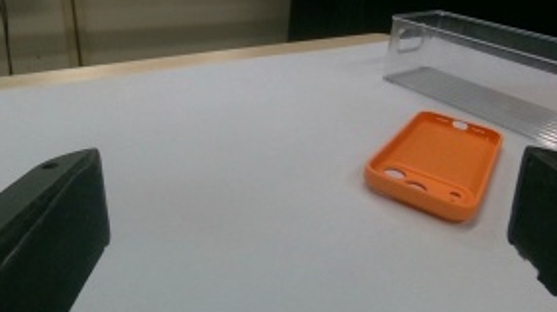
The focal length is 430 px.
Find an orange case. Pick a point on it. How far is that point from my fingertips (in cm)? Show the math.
Where the fingertips would meet: at (301, 165), depth: about 11.4 cm
Orange case: at (430, 169), depth: about 32.2 cm
Forward = object depth - fingertip depth = 32.2 - 11.4 = 20.8 cm
Right of the fingertips: about 11.5 cm
Down from the fingertips: about 1.7 cm
Straight-line distance = sqrt(forward^2 + right^2 + down^2) = sqrt(20.8^2 + 11.5^2 + 1.7^2) = 23.8 cm
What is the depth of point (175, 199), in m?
0.269
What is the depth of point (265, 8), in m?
1.875
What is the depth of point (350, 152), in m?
0.341
